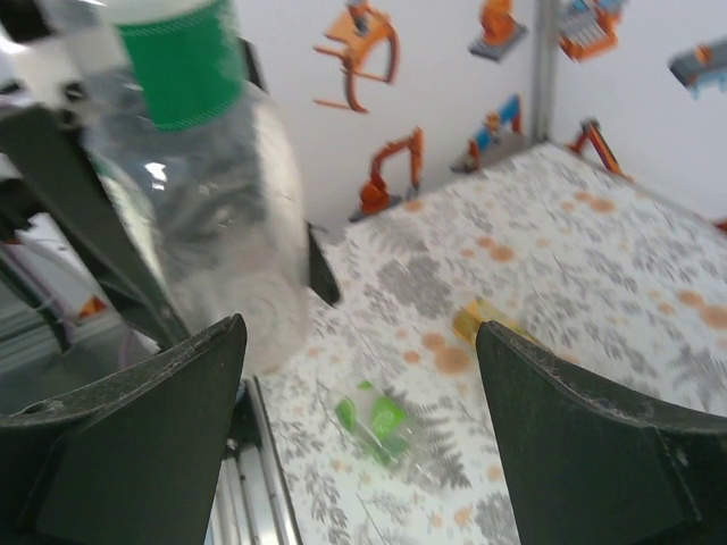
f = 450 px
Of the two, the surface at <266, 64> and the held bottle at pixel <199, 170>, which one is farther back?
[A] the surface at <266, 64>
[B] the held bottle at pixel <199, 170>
A

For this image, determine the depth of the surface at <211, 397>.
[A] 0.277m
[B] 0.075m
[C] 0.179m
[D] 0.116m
D

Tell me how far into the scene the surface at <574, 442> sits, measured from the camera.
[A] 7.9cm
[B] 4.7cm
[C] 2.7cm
A

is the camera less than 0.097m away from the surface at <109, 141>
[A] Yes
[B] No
B

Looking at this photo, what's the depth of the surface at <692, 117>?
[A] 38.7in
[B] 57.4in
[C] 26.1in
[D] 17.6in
C

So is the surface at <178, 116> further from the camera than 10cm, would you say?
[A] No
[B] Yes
B

